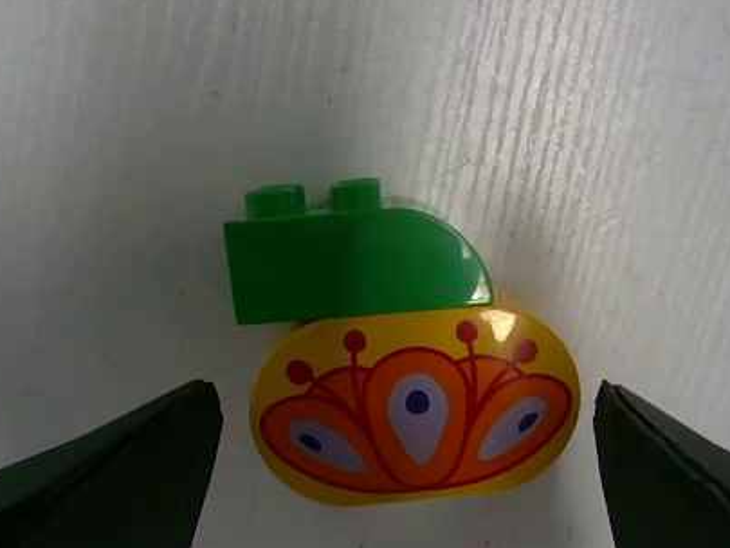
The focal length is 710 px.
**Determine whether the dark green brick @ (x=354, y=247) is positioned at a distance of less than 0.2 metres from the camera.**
Yes

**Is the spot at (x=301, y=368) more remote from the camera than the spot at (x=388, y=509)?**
No

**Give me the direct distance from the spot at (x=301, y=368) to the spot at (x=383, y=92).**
I'd say 0.062 metres.

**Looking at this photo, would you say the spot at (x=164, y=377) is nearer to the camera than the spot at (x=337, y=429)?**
No

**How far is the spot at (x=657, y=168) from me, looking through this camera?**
The camera is 0.155 metres from the spot at (x=657, y=168).

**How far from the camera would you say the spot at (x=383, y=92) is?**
Depth: 0.154 metres.

